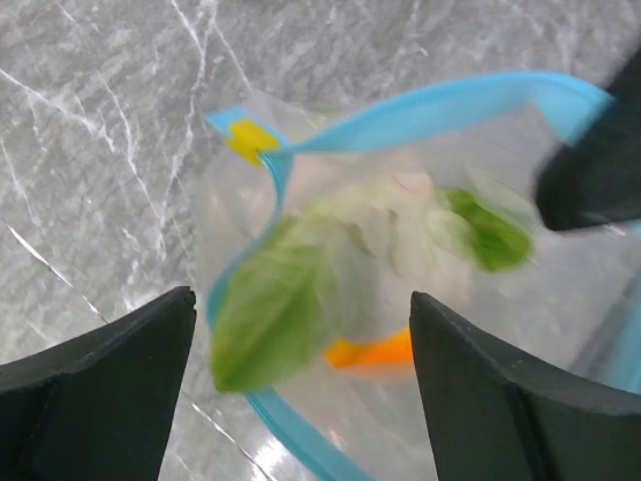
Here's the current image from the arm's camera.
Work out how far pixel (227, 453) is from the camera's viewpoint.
Pixel (227, 453) sits about 32.3cm away.
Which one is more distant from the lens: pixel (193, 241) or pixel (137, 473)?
Pixel (193, 241) is more distant.
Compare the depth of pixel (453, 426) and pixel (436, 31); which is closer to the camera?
Pixel (453, 426), by the look of it.
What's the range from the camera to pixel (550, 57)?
The camera is 42.2cm from pixel (550, 57).
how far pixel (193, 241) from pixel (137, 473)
24.7cm or so.
